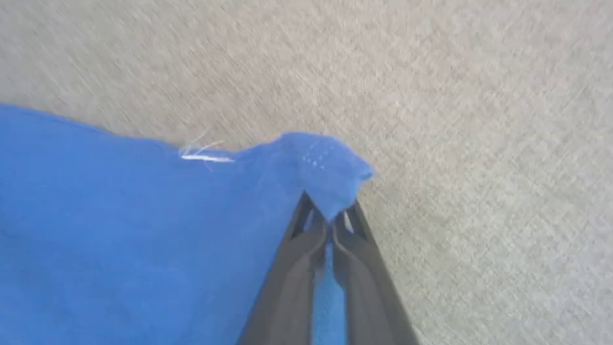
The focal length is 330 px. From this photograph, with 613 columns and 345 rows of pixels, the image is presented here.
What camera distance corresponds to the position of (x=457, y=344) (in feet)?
0.461

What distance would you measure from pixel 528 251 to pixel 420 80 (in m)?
0.091

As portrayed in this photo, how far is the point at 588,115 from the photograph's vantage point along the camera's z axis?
0.497 feet

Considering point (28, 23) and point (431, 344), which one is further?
point (28, 23)

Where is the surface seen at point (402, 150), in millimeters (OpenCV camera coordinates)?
(44, -10, 149)

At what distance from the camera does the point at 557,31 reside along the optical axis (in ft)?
0.519

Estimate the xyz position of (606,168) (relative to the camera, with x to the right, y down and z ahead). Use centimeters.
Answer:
(14.3, -0.2, 14.8)

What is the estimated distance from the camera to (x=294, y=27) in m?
0.157

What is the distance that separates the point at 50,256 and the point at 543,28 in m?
0.260

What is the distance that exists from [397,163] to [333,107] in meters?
0.040

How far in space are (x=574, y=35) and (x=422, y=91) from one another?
0.089m

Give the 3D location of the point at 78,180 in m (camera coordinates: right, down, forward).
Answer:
(-0.102, 0.004, 0.148)

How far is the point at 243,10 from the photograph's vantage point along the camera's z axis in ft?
0.521

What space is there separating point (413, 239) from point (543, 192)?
65 mm

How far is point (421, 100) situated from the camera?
0.499 ft

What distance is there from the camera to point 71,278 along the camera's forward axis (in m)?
0.146

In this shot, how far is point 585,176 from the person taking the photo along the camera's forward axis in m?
0.147

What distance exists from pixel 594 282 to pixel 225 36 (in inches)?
8.08

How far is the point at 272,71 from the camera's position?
6.10 inches
